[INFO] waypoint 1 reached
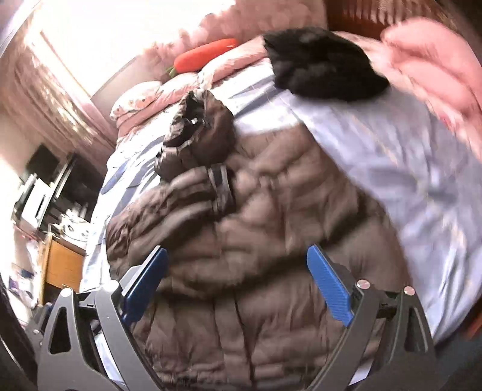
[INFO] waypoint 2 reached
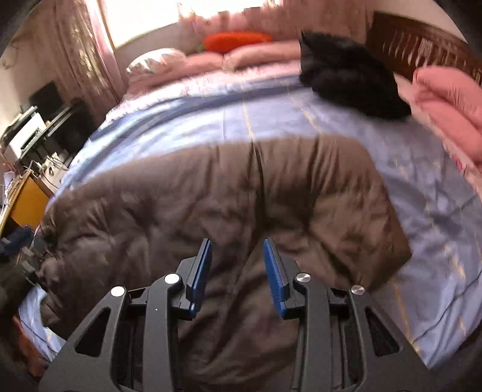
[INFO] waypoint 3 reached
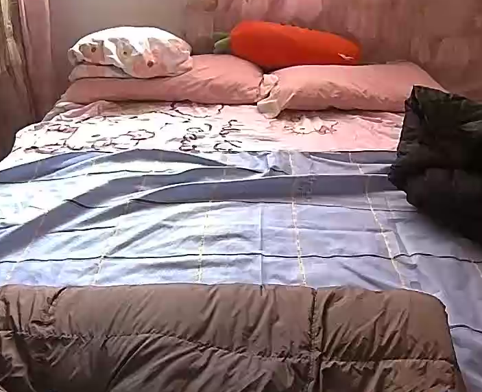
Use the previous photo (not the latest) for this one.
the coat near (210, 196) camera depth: 18.1 cm
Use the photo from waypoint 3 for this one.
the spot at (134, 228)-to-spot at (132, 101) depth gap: 63.7 cm
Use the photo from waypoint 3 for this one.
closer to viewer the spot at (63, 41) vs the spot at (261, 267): The spot at (261, 267)
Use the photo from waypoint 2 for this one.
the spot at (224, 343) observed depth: 12.4 cm
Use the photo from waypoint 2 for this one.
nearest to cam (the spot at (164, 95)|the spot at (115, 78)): The spot at (164, 95)
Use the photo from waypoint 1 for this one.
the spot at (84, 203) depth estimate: 146.2 cm
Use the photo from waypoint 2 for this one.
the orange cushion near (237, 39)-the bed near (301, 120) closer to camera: The bed
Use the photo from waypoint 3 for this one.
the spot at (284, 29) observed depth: 148.8 cm
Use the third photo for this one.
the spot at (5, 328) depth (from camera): 37.1 cm
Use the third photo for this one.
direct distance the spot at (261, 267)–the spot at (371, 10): 131.6 cm
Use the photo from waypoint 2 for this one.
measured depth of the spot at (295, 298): 6.7 cm
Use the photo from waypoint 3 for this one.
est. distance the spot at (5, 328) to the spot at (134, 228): 34.8 cm
